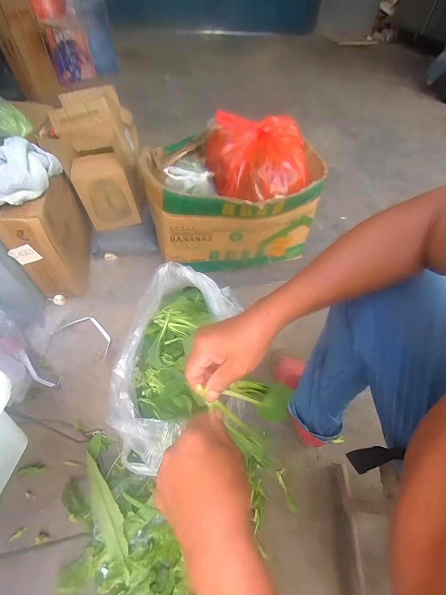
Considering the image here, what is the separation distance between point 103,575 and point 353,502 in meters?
0.467

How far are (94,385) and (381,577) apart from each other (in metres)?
0.716

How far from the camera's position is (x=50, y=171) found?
633 millimetres

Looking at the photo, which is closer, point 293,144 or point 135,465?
point 135,465

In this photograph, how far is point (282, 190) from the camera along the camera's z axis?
0.655 m

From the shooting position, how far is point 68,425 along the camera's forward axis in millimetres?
595

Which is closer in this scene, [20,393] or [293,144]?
[20,393]

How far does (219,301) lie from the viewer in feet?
2.005

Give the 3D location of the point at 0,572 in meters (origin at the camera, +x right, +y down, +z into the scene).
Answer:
(-0.374, 0.465, 0.413)

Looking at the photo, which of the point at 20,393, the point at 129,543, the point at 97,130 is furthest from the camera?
the point at 97,130

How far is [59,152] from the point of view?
806 millimetres

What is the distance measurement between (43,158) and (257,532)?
915mm

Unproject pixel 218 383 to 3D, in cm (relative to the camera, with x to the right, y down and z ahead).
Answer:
(-0.4, 9.3, 27.0)

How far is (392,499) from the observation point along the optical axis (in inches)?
14.05

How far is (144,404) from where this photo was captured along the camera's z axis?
0.530 meters

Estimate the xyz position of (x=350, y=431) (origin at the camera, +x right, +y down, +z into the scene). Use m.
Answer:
(0.310, 0.326, 0.598)

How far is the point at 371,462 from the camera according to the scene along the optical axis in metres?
0.342

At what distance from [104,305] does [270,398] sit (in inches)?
22.37

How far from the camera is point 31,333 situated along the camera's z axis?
69.3cm

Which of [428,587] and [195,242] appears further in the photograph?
[195,242]

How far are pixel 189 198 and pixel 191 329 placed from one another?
0.912 feet

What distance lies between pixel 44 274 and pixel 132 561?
62.5 cm

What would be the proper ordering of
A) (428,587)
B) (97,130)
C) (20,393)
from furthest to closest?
(97,130) → (20,393) → (428,587)
